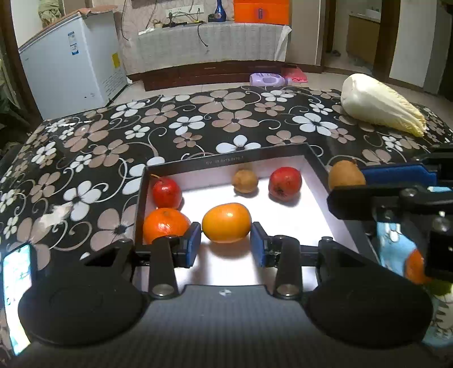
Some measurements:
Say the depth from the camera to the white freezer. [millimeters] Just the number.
1132
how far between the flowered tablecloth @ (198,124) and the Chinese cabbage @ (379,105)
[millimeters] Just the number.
313
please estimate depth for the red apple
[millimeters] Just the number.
197
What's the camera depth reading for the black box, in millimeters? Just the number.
195
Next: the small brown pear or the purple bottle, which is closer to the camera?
small brown pear
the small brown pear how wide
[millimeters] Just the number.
26
